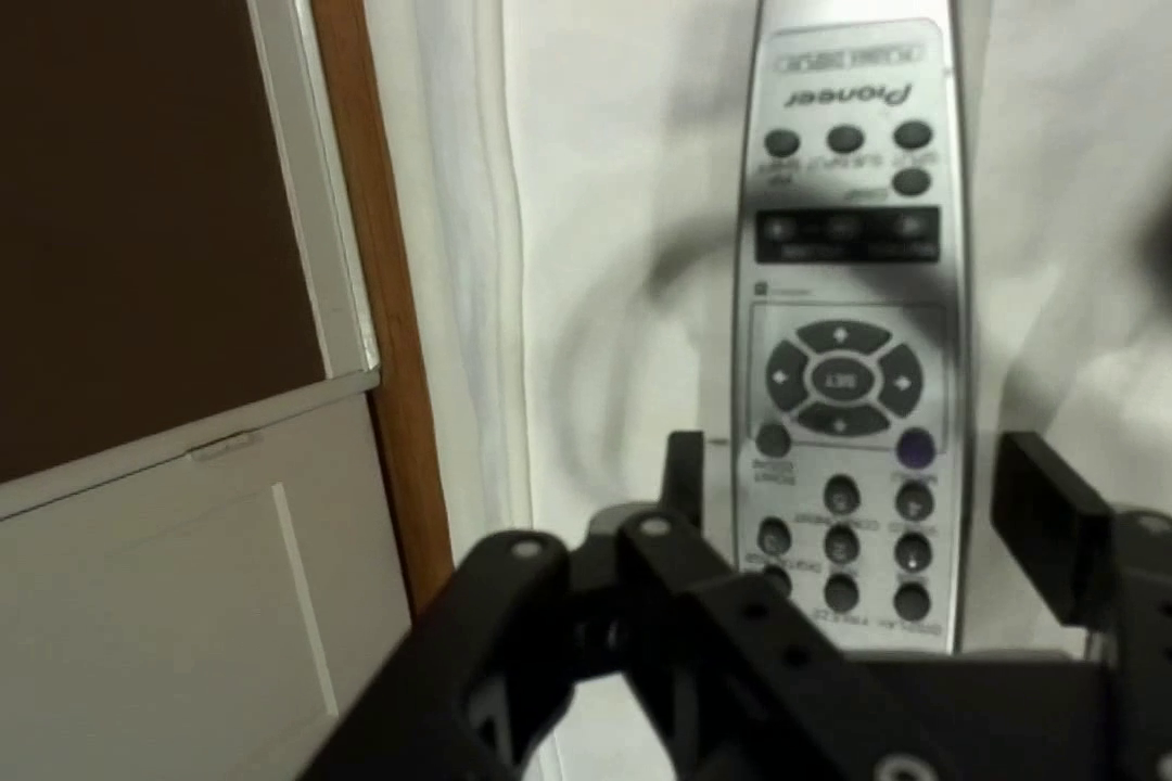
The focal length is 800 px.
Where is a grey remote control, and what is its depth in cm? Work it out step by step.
Pixel: (851, 305)
Opposite edges: (736, 322), (969, 326)
Apparent size = √((969 − 736)² + (326 − 322)²) = 233 px
True size ≈ 4.5 cm
Distance from the camera = focal length × true size ÷ apparent size = 800 × 4.5 ÷ 233 = 15.5 cm
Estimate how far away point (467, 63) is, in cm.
19.2
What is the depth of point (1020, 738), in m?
0.084
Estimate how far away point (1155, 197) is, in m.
0.166
